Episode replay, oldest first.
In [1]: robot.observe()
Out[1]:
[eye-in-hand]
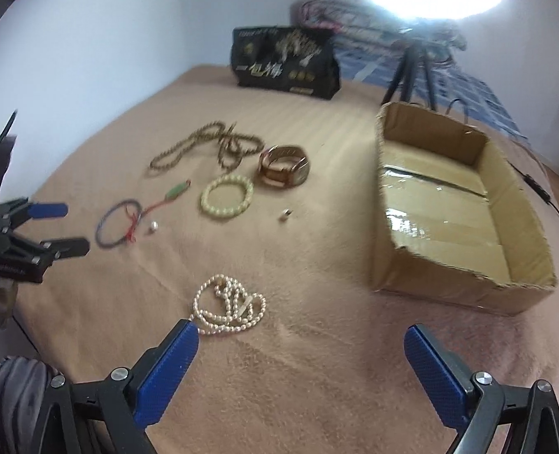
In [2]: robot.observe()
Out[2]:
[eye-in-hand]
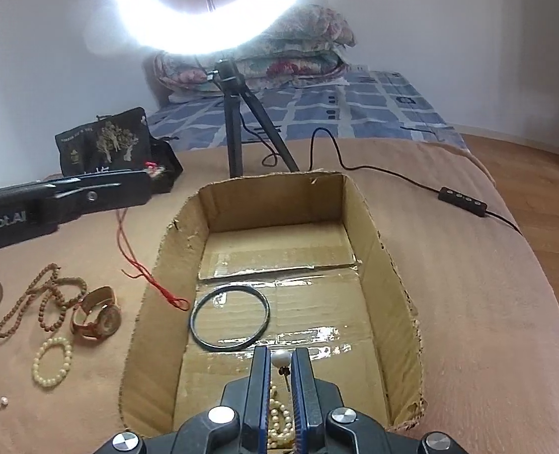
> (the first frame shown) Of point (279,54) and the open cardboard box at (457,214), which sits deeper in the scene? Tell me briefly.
That's point (279,54).
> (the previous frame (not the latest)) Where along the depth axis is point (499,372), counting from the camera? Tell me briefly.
That's 4.9 inches.
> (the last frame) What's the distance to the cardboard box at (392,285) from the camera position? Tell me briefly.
Depth: 7.9 inches.
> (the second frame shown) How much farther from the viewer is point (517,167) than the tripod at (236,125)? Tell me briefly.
Close to 30.6 inches.
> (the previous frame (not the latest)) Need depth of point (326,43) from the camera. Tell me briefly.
Approximately 14.6 inches.
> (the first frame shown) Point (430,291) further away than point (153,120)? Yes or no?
No.
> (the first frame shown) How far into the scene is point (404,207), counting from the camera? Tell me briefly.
Point (404,207) sits about 9.5 inches away.
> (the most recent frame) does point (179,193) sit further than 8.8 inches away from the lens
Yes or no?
Yes.
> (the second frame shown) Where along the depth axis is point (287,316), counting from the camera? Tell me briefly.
Around 9.8 inches.
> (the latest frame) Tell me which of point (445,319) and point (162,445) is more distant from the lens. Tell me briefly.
Point (445,319), I'd say.
